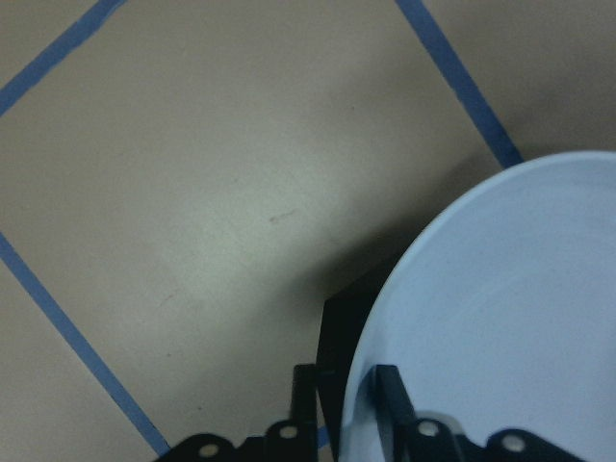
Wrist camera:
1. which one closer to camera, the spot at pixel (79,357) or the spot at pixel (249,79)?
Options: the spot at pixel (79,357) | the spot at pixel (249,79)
the spot at pixel (249,79)
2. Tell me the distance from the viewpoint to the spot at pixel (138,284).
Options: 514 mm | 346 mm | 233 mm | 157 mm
233 mm
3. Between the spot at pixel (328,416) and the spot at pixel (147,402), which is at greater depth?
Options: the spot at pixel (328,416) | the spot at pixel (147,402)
the spot at pixel (147,402)
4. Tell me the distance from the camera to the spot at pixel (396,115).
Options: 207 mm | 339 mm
207 mm
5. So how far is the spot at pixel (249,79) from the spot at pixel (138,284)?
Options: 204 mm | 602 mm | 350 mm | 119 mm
119 mm
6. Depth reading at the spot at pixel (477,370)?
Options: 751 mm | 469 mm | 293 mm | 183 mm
183 mm
